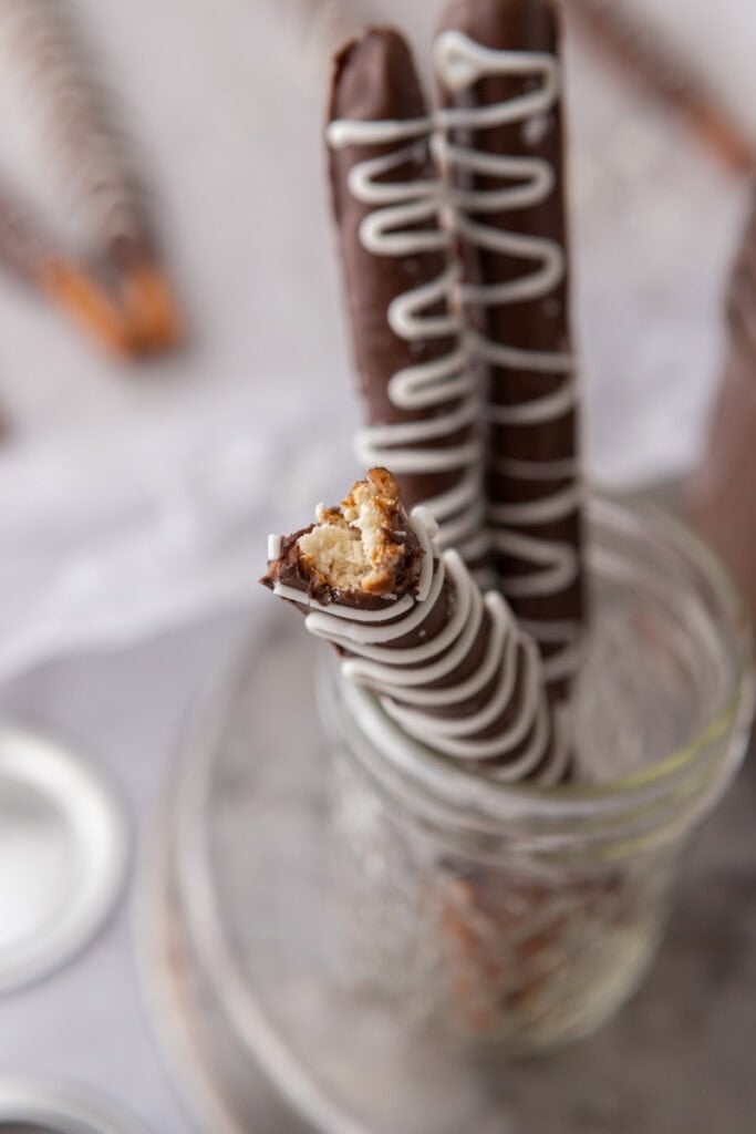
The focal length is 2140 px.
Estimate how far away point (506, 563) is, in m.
0.324
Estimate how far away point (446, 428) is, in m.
0.298
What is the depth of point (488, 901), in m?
0.340
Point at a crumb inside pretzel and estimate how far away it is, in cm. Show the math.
Location: (360, 538)
Opposite edges: (333, 588), (392, 476)
Size in pixels = √((392 - 333)² + (588 - 476)²) = 127 px
Real size ≈ 1.4 cm
Depth = focal length × real size / size in pixels = 2140 × 1.4 / 127 = 23.6 cm
